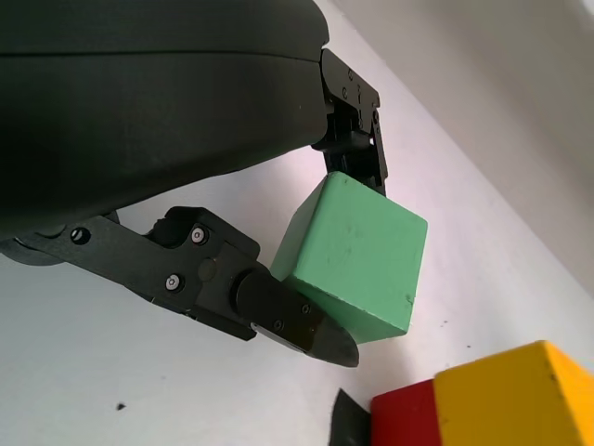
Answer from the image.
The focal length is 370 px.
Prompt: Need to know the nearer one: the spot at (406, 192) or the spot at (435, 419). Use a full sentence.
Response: Checking the spot at (406, 192) against the spot at (435, 419), the one with less depth is the spot at (435, 419).

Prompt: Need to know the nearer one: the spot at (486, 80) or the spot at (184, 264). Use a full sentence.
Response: Checking the spot at (486, 80) against the spot at (184, 264), the one with less depth is the spot at (184, 264).

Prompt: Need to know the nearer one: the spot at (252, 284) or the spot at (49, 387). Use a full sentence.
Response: Checking the spot at (252, 284) against the spot at (49, 387), the one with less depth is the spot at (252, 284).

